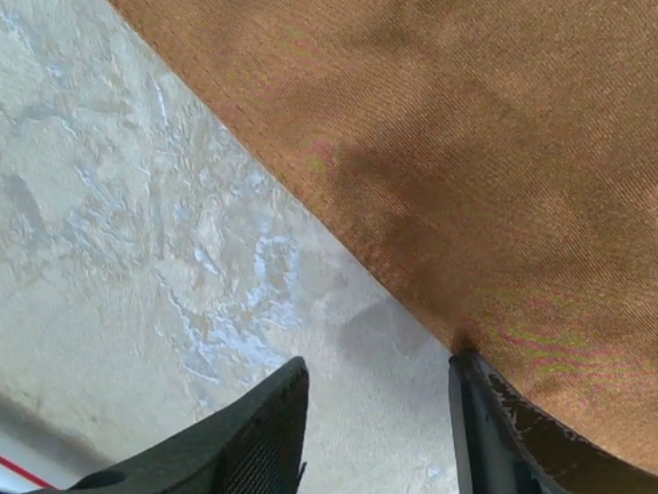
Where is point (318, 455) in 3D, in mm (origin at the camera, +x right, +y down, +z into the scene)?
(-3, 68, 188)

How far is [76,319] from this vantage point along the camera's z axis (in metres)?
0.199

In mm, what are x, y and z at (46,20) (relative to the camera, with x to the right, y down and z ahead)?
(-65, -53, 147)

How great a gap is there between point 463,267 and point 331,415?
0.072 meters

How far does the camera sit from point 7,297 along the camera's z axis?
20.7 cm

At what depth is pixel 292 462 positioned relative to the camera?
12.7 cm

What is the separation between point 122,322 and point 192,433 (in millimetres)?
102

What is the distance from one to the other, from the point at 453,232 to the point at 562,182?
0.088 ft

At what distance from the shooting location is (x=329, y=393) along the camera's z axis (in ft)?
0.565

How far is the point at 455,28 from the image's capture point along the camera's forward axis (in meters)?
0.106

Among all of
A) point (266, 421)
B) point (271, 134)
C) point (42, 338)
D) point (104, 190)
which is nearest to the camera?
point (266, 421)

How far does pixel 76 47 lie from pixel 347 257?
0.265 feet

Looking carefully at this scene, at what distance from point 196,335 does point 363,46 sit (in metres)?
0.105

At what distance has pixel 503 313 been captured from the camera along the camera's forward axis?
13.2 centimetres

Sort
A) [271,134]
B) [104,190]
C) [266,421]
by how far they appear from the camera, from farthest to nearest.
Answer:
[104,190]
[271,134]
[266,421]

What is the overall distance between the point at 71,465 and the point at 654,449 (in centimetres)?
21.4

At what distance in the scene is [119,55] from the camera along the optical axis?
0.471 ft

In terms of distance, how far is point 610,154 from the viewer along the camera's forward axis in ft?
0.346

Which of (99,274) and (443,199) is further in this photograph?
(99,274)

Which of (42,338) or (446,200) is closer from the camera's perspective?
(446,200)

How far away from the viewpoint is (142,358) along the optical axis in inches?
7.73

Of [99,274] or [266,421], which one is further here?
[99,274]

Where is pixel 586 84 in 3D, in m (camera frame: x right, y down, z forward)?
(0.048, -0.030, 0.102)
